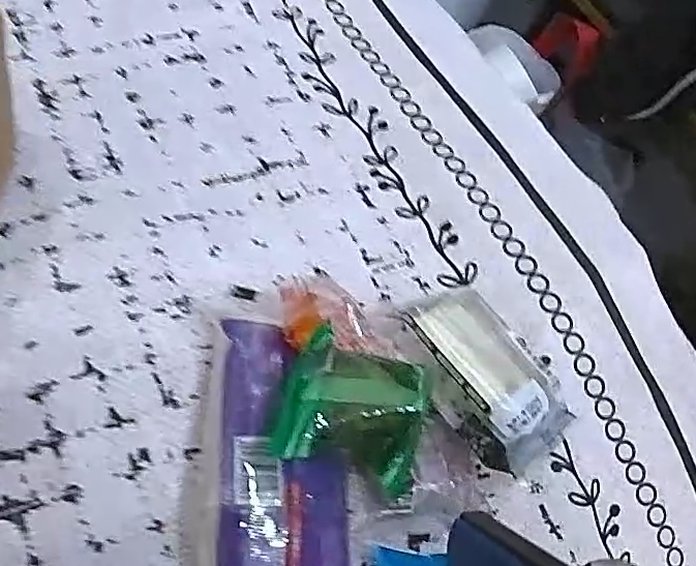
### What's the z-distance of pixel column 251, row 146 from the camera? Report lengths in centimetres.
Roughly 34.8cm.

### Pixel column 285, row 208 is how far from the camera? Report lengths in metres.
I'd say 0.332m.

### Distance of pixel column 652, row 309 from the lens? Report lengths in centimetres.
I'd say 35.2cm.

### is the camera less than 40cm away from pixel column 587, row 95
No

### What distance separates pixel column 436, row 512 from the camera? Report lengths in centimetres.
I'd say 25.7cm.

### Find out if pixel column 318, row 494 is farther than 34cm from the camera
No

